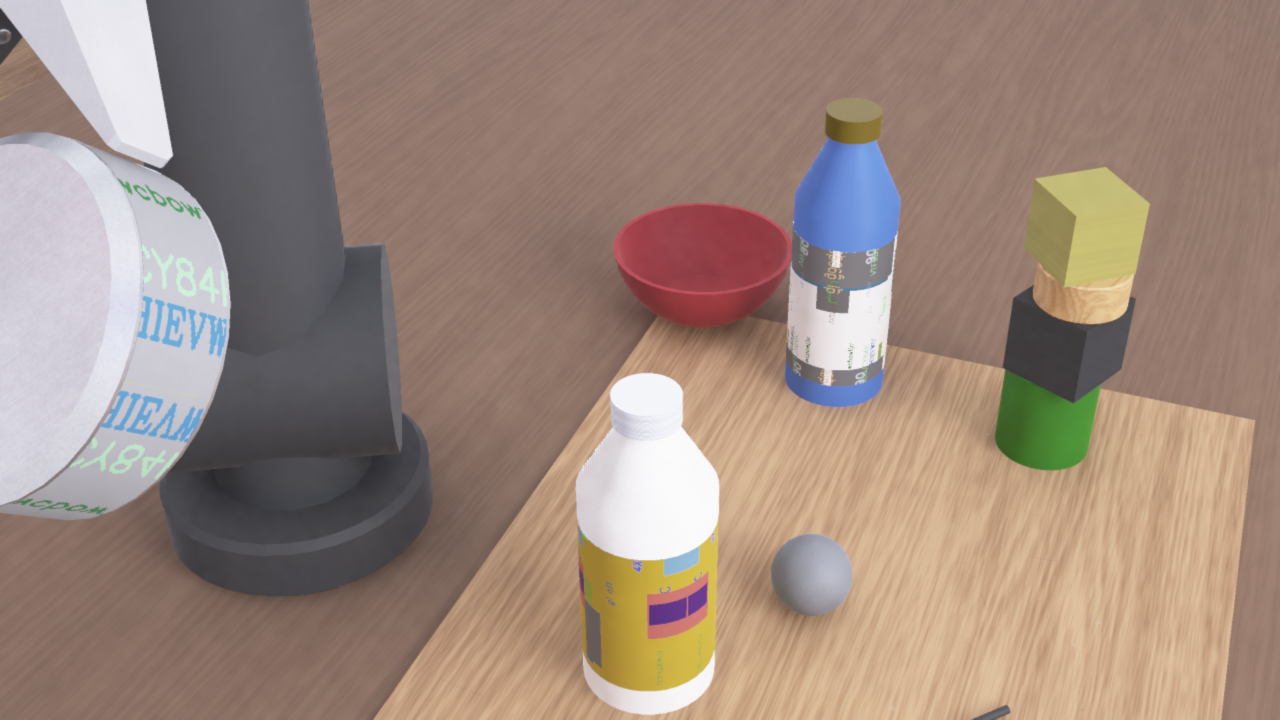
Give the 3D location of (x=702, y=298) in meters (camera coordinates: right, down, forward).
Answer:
(0.037, -0.037, 0.915)

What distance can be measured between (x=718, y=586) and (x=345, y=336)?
0.732 feet

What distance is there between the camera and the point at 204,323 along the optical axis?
335mm

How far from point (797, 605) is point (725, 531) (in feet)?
0.27

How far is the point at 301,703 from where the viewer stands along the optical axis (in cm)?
71.2

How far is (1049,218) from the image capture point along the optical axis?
773 mm

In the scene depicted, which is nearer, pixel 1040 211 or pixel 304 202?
pixel 304 202

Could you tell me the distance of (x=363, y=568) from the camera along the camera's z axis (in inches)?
30.44

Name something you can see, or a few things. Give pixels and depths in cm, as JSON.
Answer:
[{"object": "cube", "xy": [1063, 348], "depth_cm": 79.3}, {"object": "bottle", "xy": [647, 554], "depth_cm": 64.5}]

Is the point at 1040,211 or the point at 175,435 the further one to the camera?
the point at 1040,211

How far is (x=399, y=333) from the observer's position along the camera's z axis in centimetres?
96.5

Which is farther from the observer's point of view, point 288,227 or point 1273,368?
point 1273,368

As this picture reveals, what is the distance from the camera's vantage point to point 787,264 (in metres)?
0.94

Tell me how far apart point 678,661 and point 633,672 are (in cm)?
2.1

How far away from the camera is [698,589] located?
0.67 metres

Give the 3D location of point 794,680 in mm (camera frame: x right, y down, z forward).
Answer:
(72, 150, 718)

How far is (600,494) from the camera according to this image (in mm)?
645

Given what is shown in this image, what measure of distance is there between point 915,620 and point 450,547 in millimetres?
241
